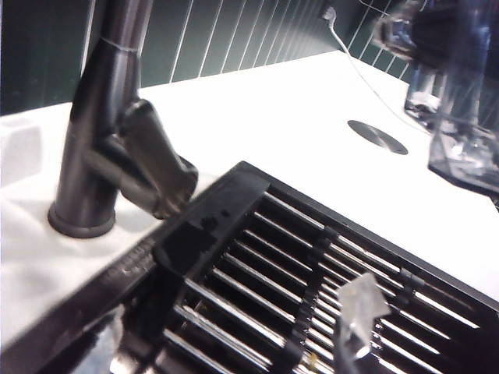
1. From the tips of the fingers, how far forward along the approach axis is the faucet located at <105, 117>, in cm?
Approx. 15.2 cm.
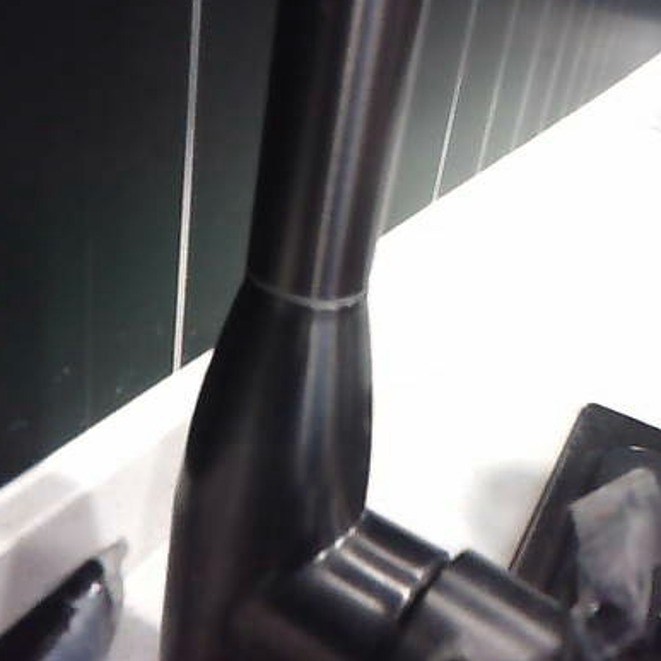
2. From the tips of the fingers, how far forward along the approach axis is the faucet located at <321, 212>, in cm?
Approx. 5.6 cm.
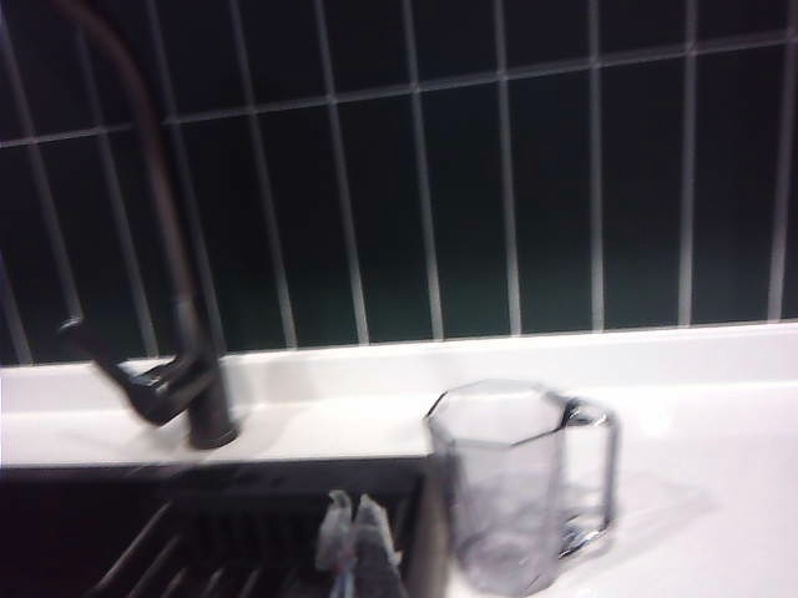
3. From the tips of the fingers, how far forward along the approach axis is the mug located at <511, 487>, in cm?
Approx. 14.0 cm.
